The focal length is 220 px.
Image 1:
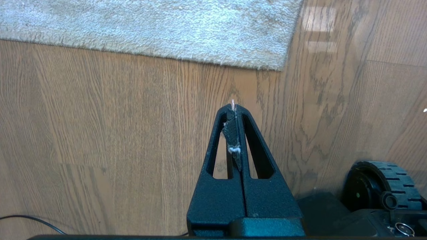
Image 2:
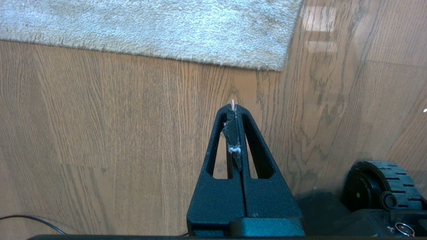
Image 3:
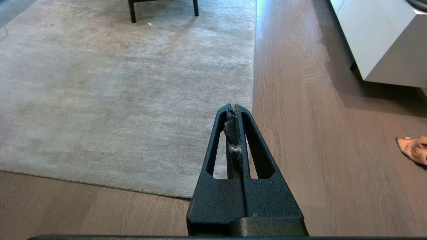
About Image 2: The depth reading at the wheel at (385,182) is 16 inches.
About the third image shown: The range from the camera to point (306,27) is 56 inches.
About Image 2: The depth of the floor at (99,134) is 20 inches.
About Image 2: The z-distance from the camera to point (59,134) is 20 inches.
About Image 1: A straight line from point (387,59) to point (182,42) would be 15 inches long.
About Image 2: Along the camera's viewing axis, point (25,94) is 18 inches out.
